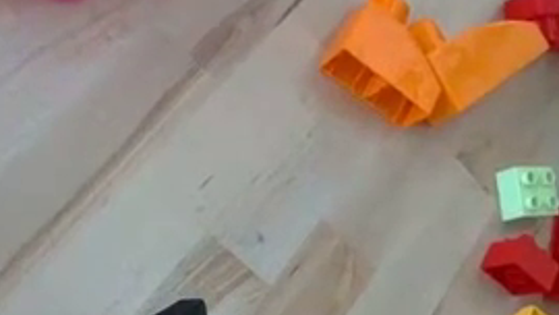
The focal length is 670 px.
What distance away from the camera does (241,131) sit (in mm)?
359

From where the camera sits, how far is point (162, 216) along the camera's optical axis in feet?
1.090

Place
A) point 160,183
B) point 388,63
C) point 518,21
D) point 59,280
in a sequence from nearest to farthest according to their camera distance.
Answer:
point 59,280 < point 160,183 < point 388,63 < point 518,21

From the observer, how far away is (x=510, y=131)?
434 mm

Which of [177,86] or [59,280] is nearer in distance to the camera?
[59,280]

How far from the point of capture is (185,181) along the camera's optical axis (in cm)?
34.1

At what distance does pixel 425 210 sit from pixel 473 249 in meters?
0.041

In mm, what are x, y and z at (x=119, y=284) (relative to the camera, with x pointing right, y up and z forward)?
(-73, -59, 317)

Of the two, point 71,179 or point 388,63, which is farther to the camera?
point 388,63

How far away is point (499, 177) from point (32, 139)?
271 millimetres

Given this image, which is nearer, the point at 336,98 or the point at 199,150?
the point at 199,150

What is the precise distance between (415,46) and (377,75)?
31 millimetres

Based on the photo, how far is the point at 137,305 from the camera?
1.042 feet

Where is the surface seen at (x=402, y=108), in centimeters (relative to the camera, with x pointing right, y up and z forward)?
(7.2, 2.8, 38.7)

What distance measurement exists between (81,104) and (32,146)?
0.098 feet

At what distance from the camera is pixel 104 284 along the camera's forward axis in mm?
314

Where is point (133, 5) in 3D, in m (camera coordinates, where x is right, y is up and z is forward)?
(-0.072, 0.076, 0.354)

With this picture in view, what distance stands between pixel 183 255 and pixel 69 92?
0.094 meters

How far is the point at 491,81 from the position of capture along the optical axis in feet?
1.298

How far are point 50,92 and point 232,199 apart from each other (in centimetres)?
9.9

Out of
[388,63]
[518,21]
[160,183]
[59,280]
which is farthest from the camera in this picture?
[518,21]

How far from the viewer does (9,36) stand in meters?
0.327

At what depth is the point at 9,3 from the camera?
331mm
